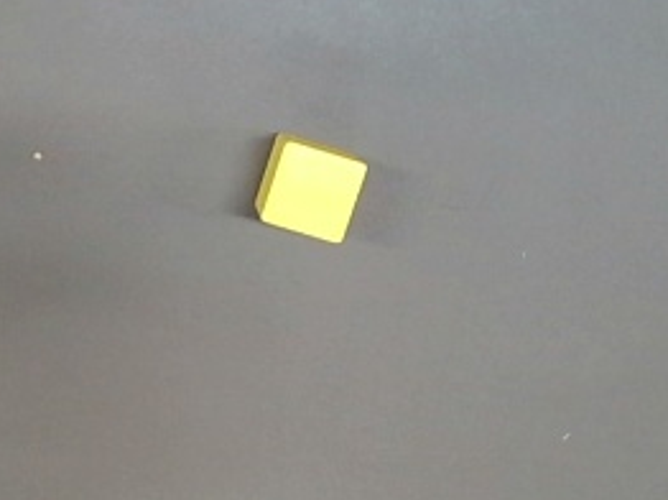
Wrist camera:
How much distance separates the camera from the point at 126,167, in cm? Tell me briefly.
60.3 cm, roughly.

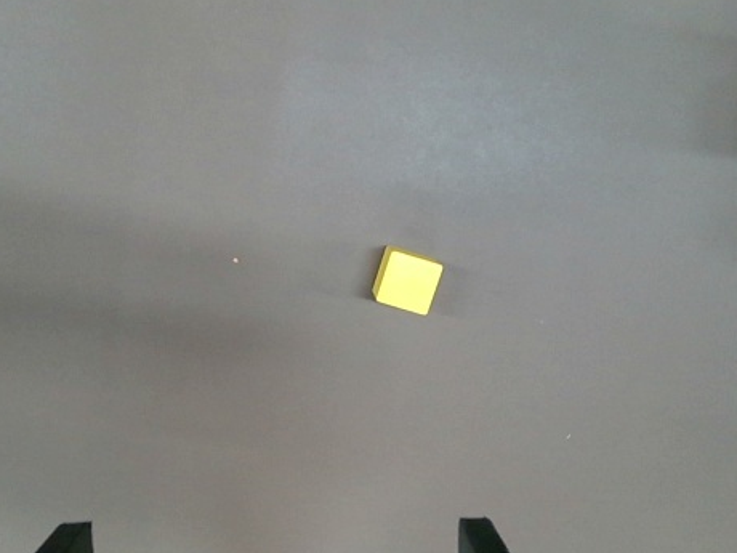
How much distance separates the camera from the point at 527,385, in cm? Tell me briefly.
64.9 cm, roughly.

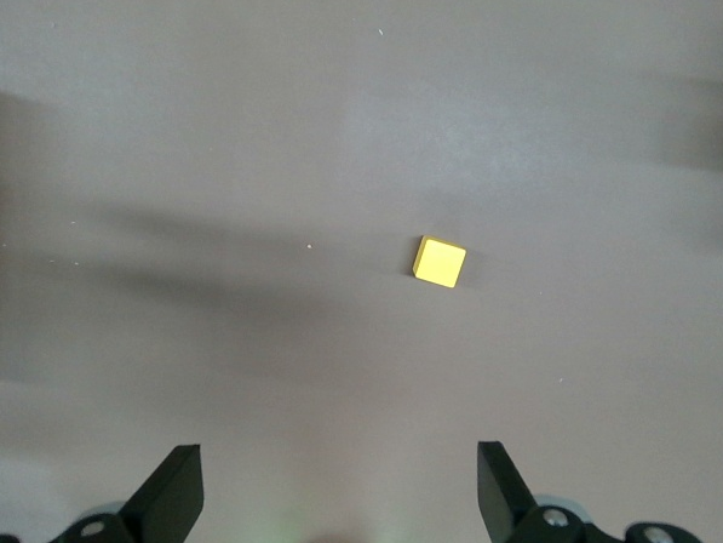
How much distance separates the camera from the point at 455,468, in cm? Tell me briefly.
67.5 cm, roughly.

